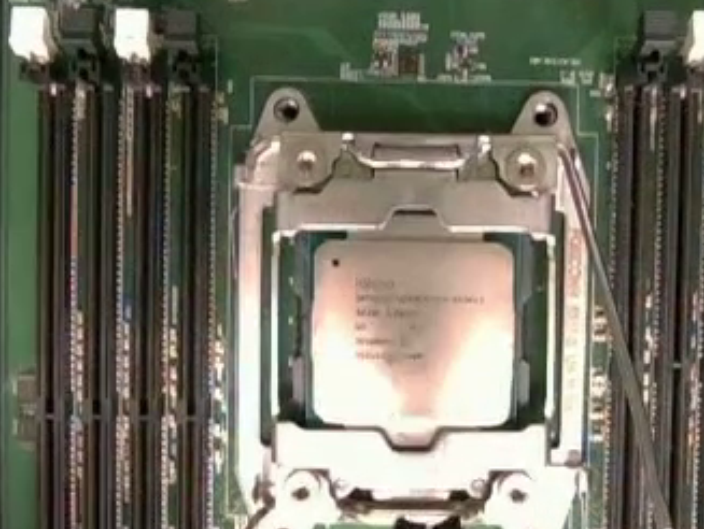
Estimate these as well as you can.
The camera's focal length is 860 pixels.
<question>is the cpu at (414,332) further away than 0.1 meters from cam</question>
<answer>yep</answer>
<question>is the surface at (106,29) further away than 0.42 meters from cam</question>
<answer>nope</answer>
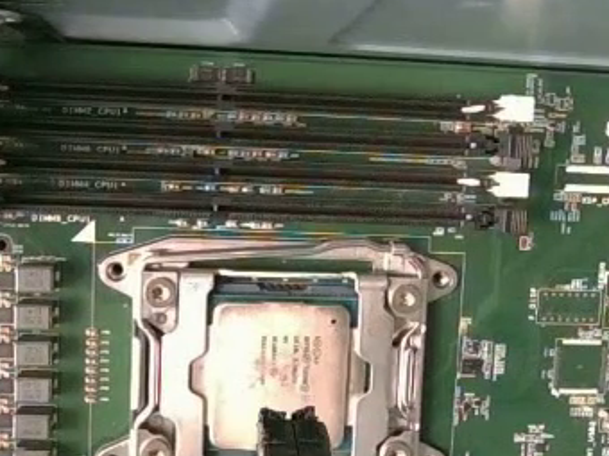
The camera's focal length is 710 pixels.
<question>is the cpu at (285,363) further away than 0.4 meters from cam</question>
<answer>nope</answer>
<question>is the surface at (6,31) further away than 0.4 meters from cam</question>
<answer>nope</answer>
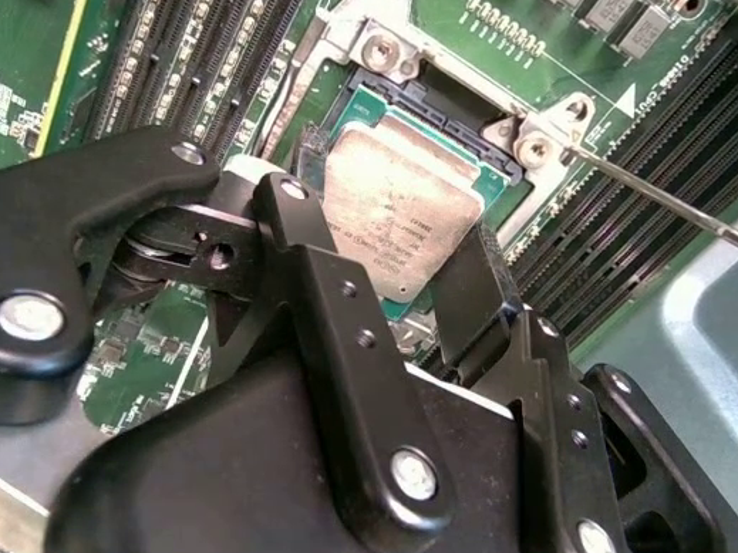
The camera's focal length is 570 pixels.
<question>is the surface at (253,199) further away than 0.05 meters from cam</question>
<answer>yep</answer>
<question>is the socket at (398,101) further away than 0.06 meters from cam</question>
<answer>yep</answer>
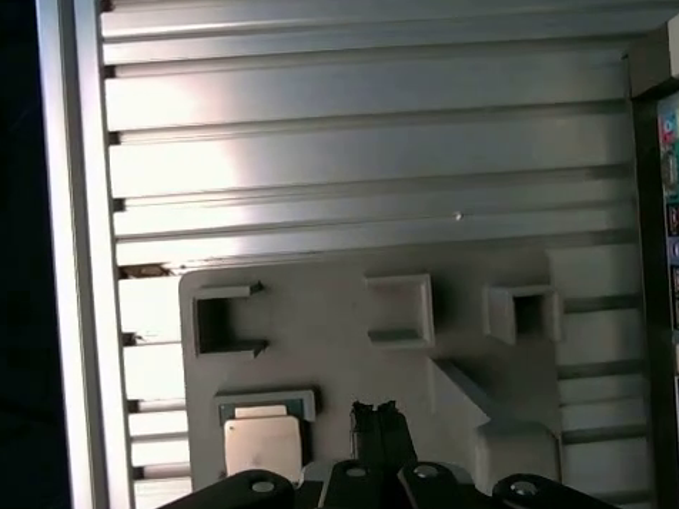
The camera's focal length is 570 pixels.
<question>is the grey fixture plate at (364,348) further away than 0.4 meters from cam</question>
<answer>nope</answer>
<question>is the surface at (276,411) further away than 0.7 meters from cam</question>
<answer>nope</answer>
